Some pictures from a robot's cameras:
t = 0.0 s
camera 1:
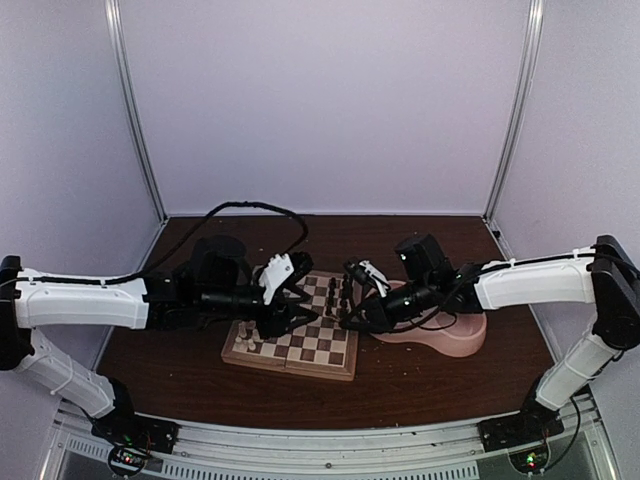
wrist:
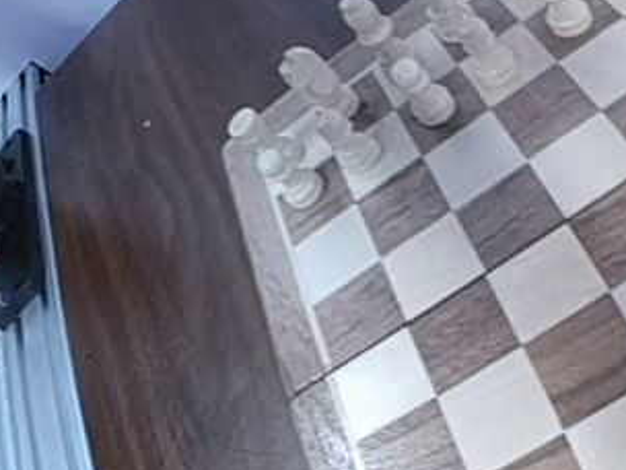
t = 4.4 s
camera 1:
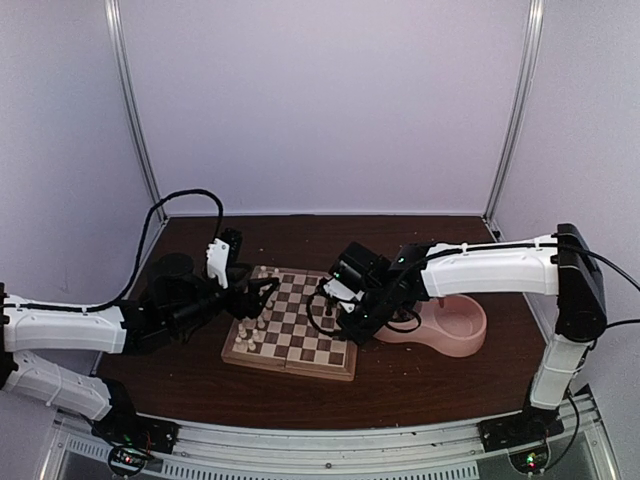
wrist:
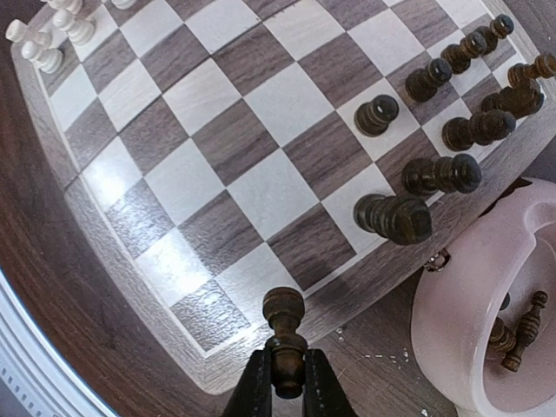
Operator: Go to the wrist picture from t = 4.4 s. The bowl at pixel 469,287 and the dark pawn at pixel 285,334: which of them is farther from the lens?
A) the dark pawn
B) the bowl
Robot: B
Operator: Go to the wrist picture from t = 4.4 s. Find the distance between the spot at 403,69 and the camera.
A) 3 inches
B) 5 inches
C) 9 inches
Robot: B
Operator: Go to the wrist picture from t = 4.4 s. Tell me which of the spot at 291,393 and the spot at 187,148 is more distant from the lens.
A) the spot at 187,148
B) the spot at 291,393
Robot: A
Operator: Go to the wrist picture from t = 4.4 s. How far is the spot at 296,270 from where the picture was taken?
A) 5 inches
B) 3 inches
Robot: A
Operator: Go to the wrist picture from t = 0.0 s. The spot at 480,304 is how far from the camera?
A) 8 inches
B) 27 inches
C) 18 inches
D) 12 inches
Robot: A
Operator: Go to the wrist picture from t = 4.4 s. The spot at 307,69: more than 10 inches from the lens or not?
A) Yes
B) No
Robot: B
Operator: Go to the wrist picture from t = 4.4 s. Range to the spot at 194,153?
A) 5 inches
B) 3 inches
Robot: A
